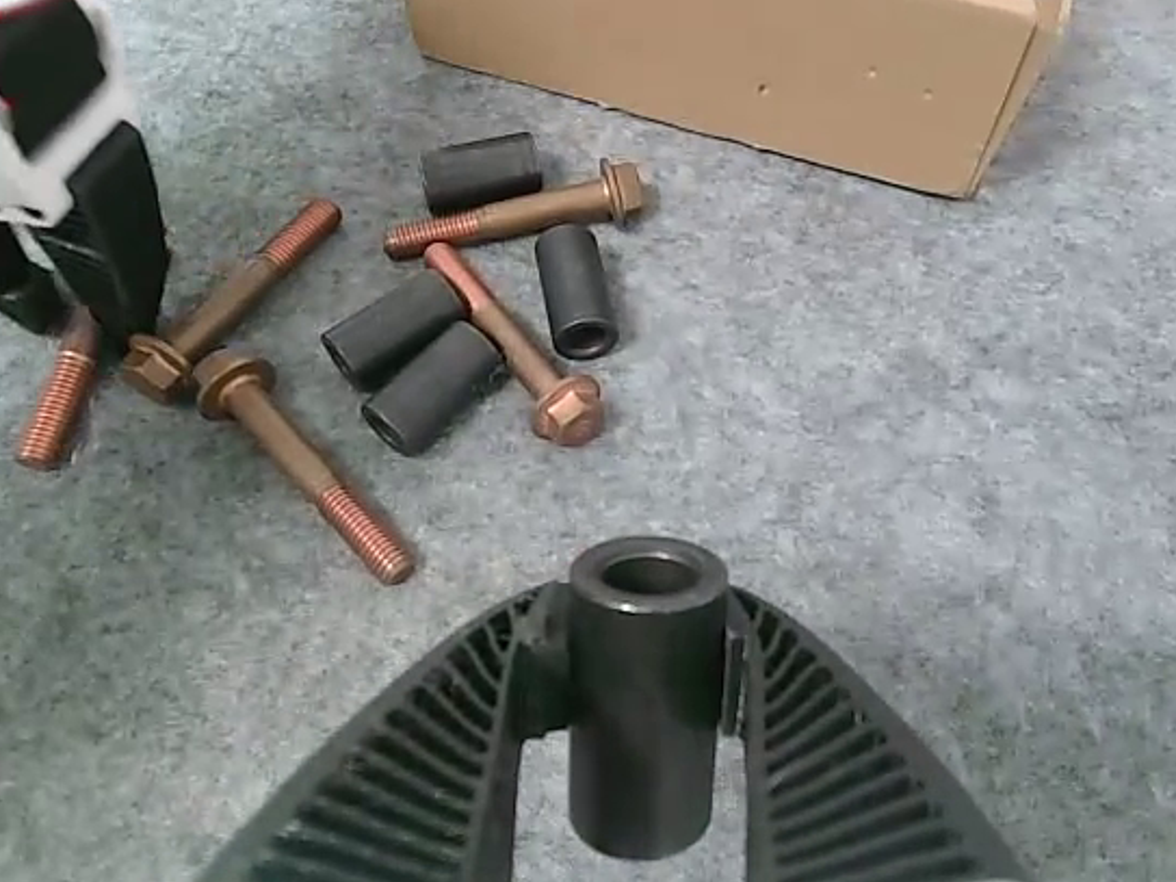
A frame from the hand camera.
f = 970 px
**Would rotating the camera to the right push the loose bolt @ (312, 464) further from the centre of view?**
Yes

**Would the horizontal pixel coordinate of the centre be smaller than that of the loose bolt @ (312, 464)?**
No

